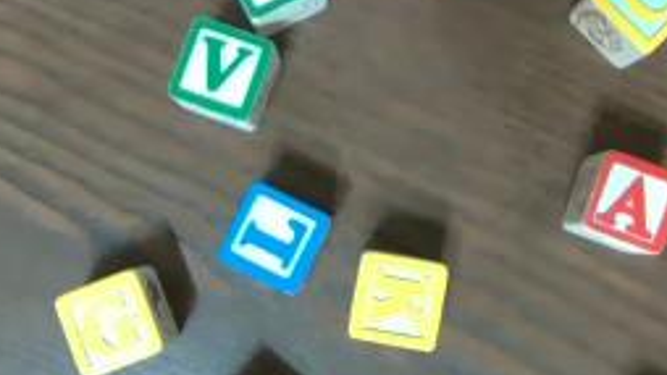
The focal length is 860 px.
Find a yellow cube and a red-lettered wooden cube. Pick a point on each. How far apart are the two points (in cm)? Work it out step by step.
Yellow cube: pixel (403, 281), depth: about 29.3 cm
Red-lettered wooden cube: pixel (626, 197), depth: about 29.5 cm
Offset across the image: about 8.3 cm
Depth offset = 29.5 - 29.3 = 0.2 cm
Distance = sqrt(offset across the image^2 + depth offset^2) = sqrt(8.3^2 + 0.2^2) = 8.3 cm
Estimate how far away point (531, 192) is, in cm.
32.5
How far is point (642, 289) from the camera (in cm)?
32.3
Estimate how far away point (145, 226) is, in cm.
32.5
